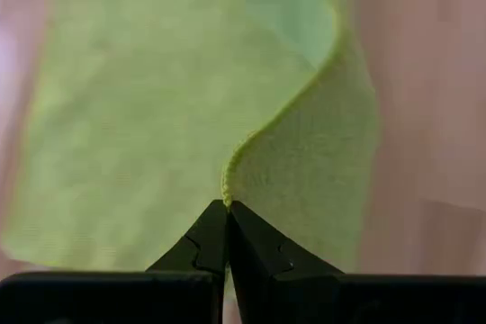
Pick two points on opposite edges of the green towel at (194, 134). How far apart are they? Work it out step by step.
Actual size ≈ 21.5 cm
Opposite edges: (24, 134), (375, 134)
Apparent size = 375 − 24 = 351 px
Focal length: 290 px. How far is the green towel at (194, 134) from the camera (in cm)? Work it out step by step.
Distance = focal length × actual size / apparent size = 290 × 21.5 / 351 = 17.8 cm
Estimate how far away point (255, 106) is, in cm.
17.5
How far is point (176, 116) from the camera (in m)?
0.179
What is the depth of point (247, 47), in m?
0.185
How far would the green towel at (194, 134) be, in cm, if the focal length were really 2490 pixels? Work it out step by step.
Distance = focal length × actual size / apparent size = 2490 × 21.5 / 351 = 152.5 cm
